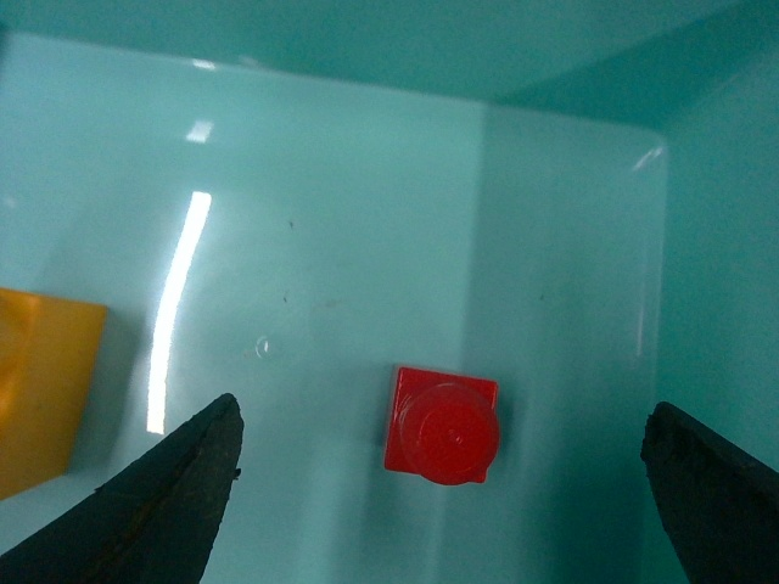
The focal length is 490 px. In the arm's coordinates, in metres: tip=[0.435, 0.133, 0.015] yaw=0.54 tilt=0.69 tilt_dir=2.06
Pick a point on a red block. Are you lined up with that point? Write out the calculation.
Red block: pixel (443, 426)
Going straight down, the gripper lands at: (423, 406)
Error right in the picture ~ 0.005 m
Error up in the picture ~ -0.004 m
Picture right, in the arm's axes = (cos(yaw), sin(yaw)) = (cos(0.54), sin(0.54)) = (0.858, 0.514)
Picture up, in the arm's axes = (-sin(yaw), cos(yaw)) = (-0.514, 0.858)
Move = error right * picture right + error up * picture up = 0.005 * (0.858, 0.514) + (-0.004) * (-0.514, 0.858) = (0.006, -0.001) m
Goal = tip + move = (0.435, 0.133) + (0.006, -0.001) = (0.441, 0.132) m
Length of the move = sqrt(0.006**2 + (-0.001)**2) = 0.006 m
Lined up (within 0.02 m)? 0.006 < 0.02, so yes
